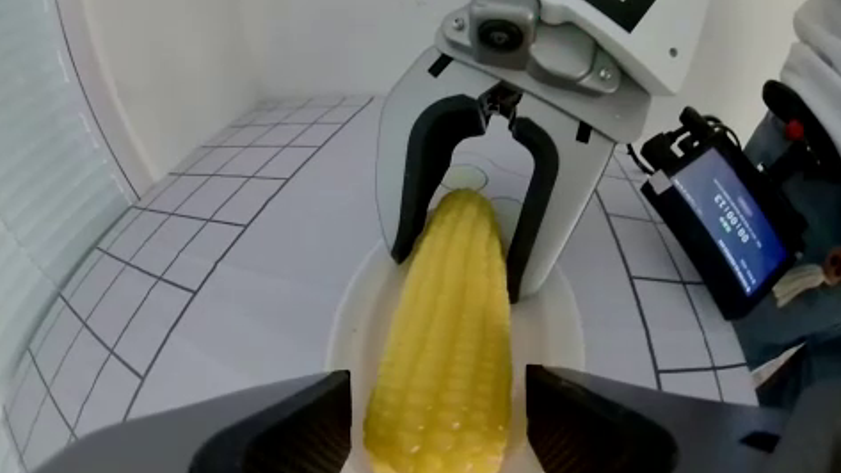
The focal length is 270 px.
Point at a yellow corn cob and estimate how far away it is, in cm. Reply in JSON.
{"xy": [436, 425], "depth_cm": 6.4}
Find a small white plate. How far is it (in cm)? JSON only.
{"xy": [546, 320], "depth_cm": 13.6}
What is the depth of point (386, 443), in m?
0.063
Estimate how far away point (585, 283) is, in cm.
15.9
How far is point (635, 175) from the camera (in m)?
0.255
